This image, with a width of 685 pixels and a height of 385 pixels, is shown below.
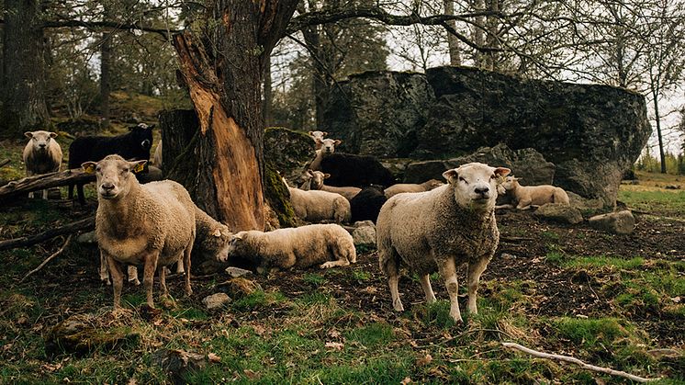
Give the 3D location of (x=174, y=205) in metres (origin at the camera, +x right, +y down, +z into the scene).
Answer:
(-2.23, 0.17, 8.08)

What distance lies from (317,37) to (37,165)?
13262mm

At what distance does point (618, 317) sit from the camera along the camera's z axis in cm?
645

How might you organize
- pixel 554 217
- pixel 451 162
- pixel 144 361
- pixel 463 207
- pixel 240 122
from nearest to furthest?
pixel 144 361 → pixel 463 207 → pixel 240 122 → pixel 554 217 → pixel 451 162

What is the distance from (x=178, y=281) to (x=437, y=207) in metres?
4.30

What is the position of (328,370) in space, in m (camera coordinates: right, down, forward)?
(-0.12, 1.50, 5.11)

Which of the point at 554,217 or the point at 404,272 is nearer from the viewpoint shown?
the point at 404,272

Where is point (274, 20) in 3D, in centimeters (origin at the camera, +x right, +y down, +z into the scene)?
(-117, -294, 1039)

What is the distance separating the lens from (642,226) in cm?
1391

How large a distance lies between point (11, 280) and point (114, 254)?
8.49 feet

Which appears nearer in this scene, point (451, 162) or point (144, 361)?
point (144, 361)

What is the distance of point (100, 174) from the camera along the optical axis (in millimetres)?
6957

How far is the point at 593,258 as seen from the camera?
31.5 ft

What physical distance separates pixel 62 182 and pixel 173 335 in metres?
5.19

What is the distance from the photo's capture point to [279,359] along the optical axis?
5.47 meters

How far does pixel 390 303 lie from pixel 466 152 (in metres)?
11.0

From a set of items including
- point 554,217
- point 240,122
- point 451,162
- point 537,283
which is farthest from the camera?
point 451,162

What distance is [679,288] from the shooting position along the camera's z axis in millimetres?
7367

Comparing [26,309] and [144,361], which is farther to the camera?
[26,309]

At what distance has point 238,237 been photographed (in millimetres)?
9680

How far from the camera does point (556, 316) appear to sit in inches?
261

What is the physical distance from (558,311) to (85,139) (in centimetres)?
1020

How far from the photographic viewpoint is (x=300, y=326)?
21.0 ft
